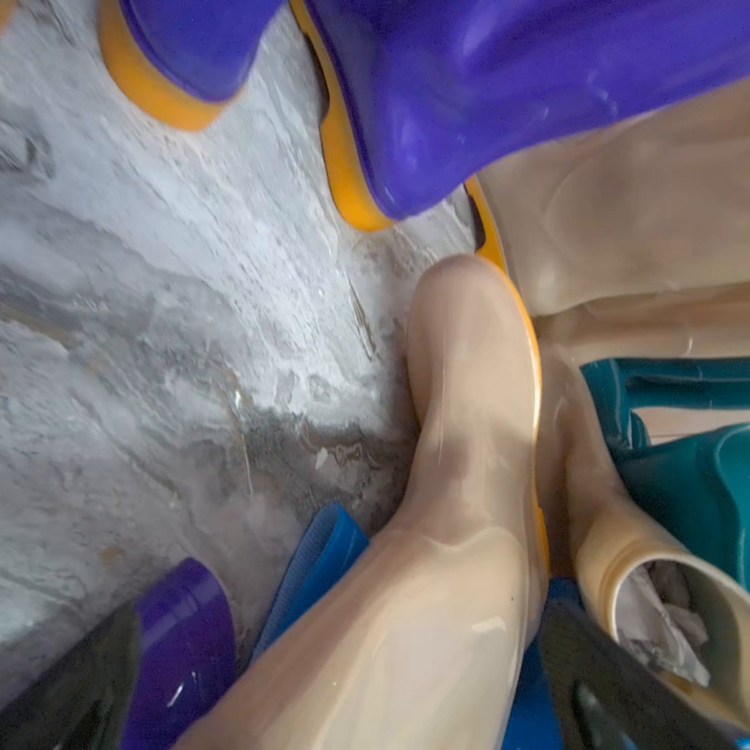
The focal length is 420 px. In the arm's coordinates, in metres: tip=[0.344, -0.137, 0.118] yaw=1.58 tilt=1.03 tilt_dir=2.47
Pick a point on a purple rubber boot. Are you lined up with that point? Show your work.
Purple rubber boot: at (458, 82)
Going straight down, the gripper lands at: (166, 576)
Gap right in the image ≈ 0.083 m
Gap up in the image ≈ 0.211 m
Image right, in the arm's axes = (cos(yaw), sin(yaw)) = (cos(1.58), sin(1.58)) = (-0.009, 1.000)
Image up, in the arm's axes = (-sin(yaw), cos(yaw)) = (-1.000, -0.009)
Move = gap right × image right + gap up × image up = 0.083 × (-0.009, 1.000) + 0.211 × (-1.000, -0.009) = (-0.212, 0.081) m
New position = tip + move = (0.344, -0.137) + (-0.212, 0.081) = (0.132, -0.056) m
Length of the move = √((-0.212)² + 0.081²) = 0.227 m
Lined up (within 0.02 m)? 0.227 ≥ 0.02, so no
